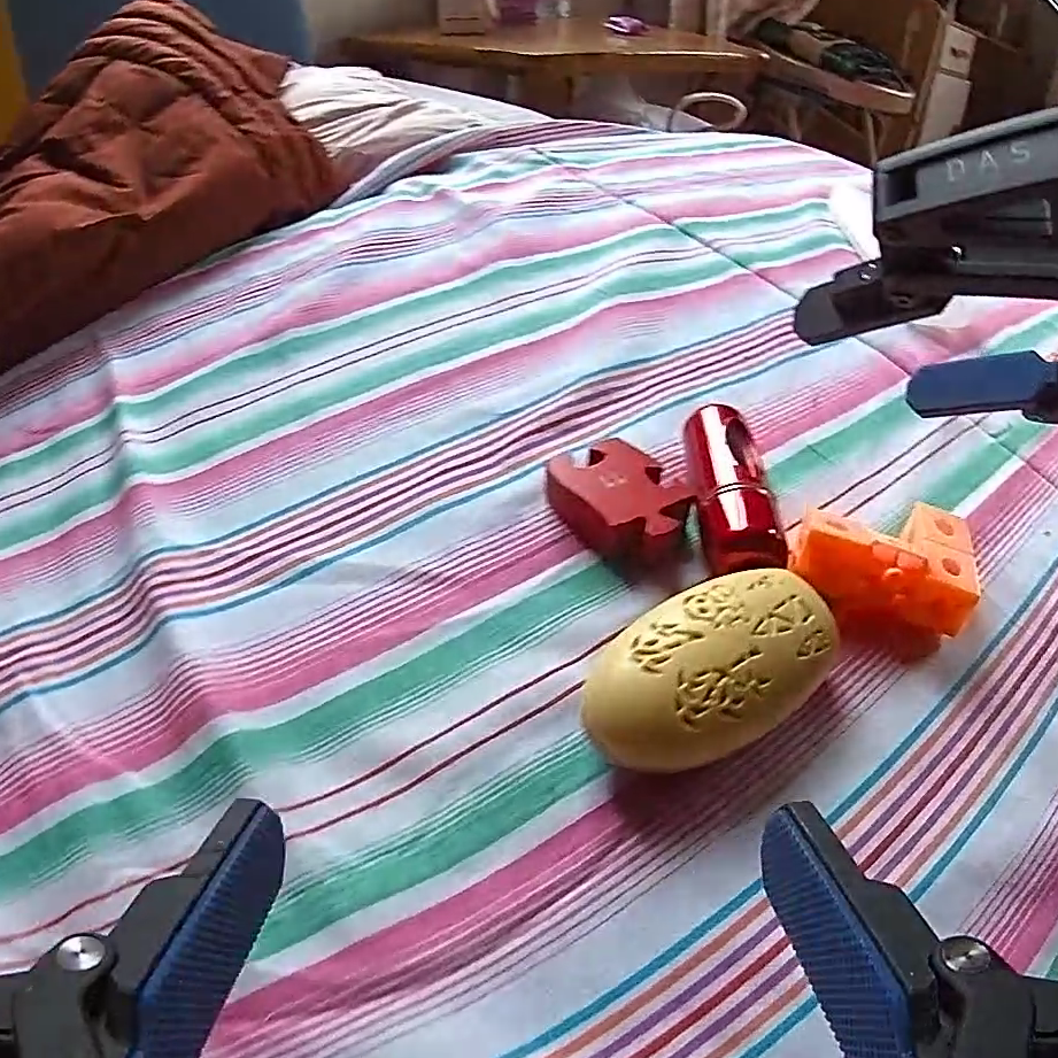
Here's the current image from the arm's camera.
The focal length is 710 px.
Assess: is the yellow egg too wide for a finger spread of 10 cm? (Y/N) N
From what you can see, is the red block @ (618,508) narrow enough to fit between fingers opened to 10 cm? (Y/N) Y
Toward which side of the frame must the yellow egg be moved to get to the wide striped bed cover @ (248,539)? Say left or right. Left
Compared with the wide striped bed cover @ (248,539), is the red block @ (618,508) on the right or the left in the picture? Right
